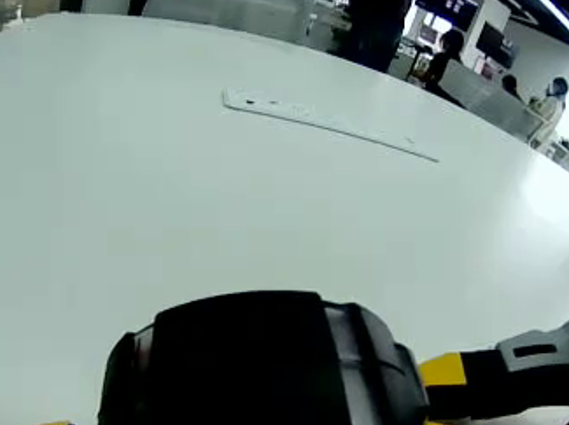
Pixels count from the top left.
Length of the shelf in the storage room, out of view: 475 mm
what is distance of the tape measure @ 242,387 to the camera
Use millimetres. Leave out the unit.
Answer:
59
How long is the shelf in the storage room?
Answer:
The shelf in the storage room is 475 mm long.
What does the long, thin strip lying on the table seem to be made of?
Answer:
White plastic, it seems
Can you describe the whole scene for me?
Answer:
A wide white tabletop fills most of the view, with a long, thin white strip lying on it and a dark gripper with yellow parts at the bottom edge. Behind the table is what looks like an office, with grey partitions, screens and a few people in the background.
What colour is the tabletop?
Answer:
White
